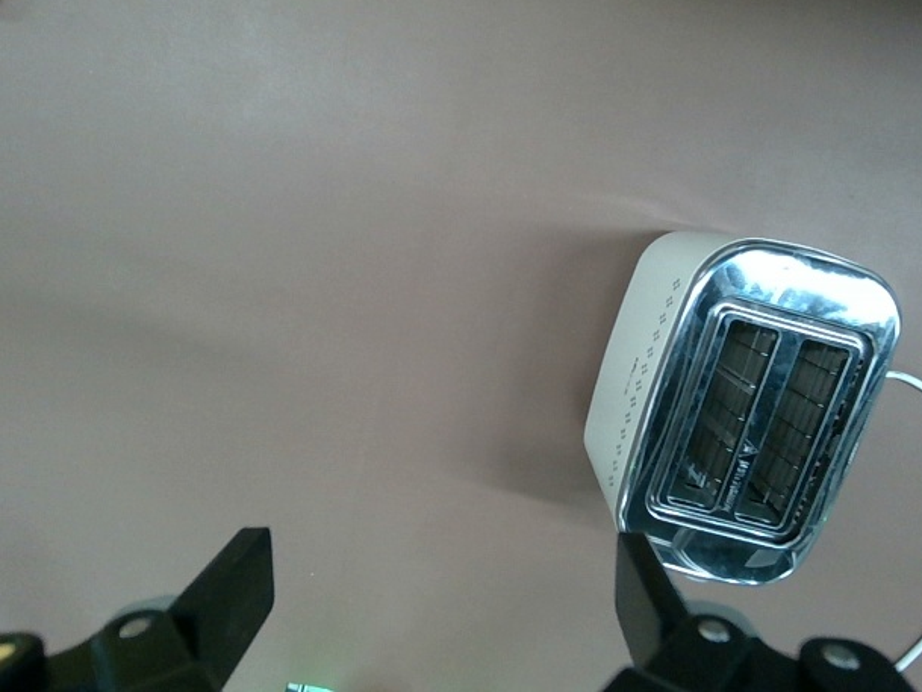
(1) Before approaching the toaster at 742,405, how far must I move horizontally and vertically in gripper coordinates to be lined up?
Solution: 19.6 cm to the right, then 2.3 cm down
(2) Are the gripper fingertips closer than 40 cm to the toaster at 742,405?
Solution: Yes
